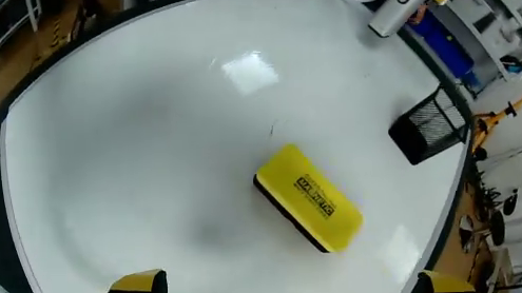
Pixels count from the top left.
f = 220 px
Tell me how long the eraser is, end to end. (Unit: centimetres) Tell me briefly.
Lengthwise, the eraser comes in at around 11.0 centimetres.
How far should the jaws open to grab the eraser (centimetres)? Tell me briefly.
The true width of the eraser is 5.3 centimetres.
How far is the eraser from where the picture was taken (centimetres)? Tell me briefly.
Along the camera's viewing axis, the eraser is 20.2 centimetres out.
